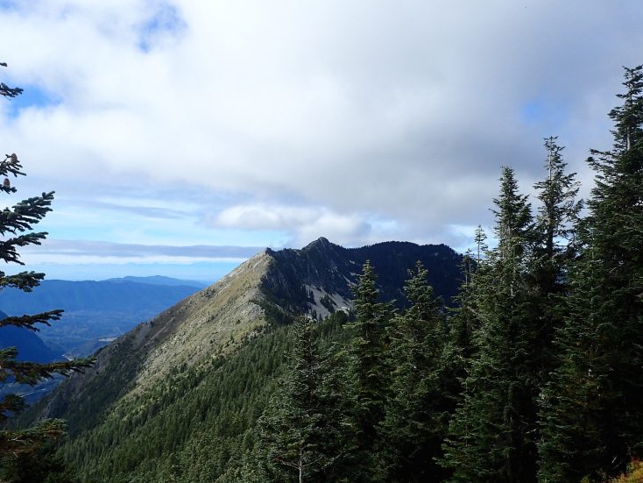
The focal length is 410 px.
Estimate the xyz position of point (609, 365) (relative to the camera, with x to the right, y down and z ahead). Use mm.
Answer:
(13924, 6056, 20177)

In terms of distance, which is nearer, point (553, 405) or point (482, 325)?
point (553, 405)

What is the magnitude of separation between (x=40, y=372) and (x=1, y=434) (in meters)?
1.41

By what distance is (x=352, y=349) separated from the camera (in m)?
30.1

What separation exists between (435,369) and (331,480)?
391 inches

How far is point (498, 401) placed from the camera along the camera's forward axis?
77.1 ft

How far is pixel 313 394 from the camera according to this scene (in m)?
22.5

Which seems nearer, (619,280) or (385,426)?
(619,280)

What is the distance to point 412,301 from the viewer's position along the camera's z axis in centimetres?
3260

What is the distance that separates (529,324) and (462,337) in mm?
6131

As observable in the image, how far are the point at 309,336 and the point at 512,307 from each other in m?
11.9

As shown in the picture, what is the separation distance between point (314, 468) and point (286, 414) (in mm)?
3139

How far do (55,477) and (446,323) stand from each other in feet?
91.2

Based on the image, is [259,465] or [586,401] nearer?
[586,401]

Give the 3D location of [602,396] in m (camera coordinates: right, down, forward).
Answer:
(13.24, 7.39, 19.57)

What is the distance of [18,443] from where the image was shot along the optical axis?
338 inches

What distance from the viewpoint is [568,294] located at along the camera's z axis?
79.1 ft

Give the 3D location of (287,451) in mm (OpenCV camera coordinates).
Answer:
(-1831, 11370, 21736)

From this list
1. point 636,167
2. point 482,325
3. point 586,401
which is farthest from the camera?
point 482,325

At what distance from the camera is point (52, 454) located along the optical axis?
2129 centimetres

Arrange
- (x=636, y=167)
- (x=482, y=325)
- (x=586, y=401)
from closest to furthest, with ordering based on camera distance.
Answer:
(x=586, y=401), (x=636, y=167), (x=482, y=325)

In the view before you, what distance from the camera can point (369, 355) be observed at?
29946 mm

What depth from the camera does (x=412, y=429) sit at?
88.5ft
